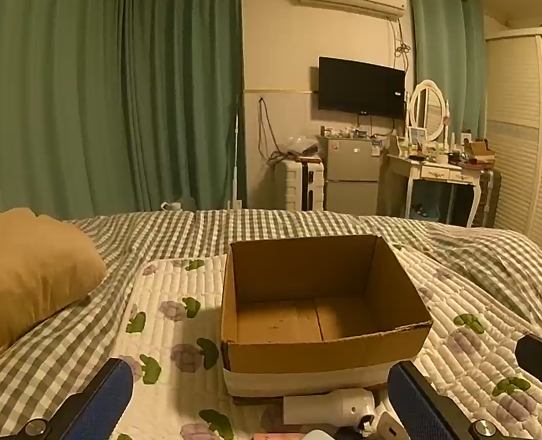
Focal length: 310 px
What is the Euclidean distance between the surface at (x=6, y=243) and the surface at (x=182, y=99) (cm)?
227.1 centimeters
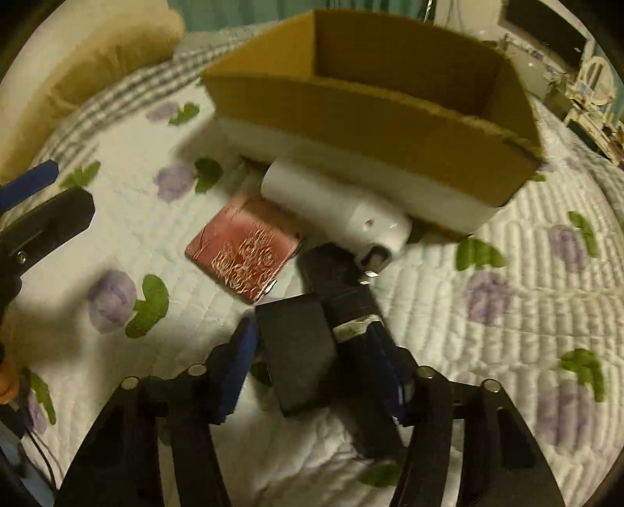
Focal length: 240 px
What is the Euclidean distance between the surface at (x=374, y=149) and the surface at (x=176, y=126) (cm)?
21.7 centimeters
